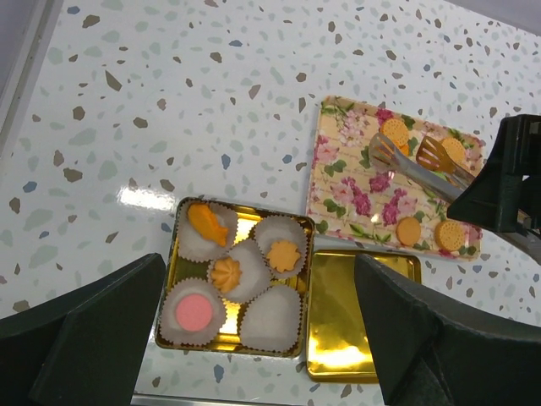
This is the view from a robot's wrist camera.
Prompt: Which lateral direction increases the gripper's distance from the gold tin seen at column 339, row 357?
Response: left

Prompt: In the image, should the gold tin seen at column 339, row 357 move up or down to reach the orange fish-shaped cookie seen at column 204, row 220?
Response: up

Prompt: The orange fish-shaped cookie is the target. Which way does the gold tin seen at column 339, row 357 have to move in the image to reach it, right or left?
Response: left

